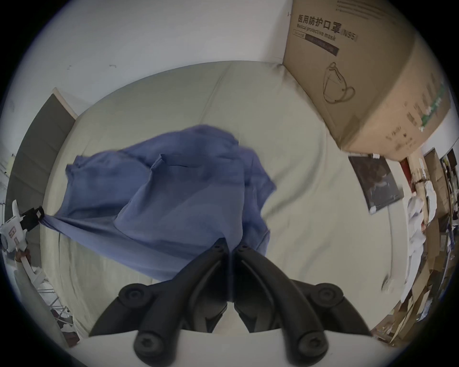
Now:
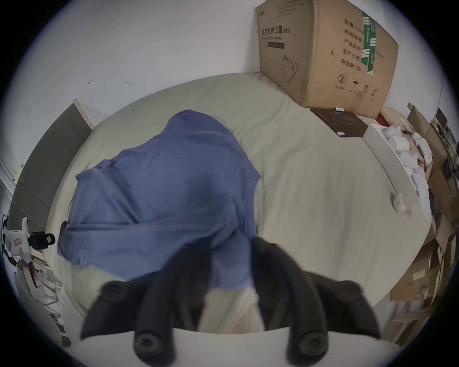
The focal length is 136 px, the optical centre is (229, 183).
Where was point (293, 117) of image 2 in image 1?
[332, 179]
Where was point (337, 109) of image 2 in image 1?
[374, 156]
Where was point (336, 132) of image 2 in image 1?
[369, 208]
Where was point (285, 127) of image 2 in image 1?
[321, 204]
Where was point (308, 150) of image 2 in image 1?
[336, 246]
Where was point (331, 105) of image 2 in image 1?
[370, 150]
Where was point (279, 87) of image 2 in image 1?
[312, 102]
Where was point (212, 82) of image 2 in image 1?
[221, 73]
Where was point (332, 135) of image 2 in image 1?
[364, 213]
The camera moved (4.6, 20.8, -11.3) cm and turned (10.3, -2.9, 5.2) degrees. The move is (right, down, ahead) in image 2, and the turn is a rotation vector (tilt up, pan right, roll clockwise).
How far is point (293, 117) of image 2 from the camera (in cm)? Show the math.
In image 1: (332, 179)
Lens distortion: too large to triangulate
Estimated depth ≈ 34.2 cm
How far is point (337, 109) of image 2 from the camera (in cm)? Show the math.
In image 1: (374, 156)
Lens distortion: too large to triangulate
Estimated depth ≈ 36.5 cm
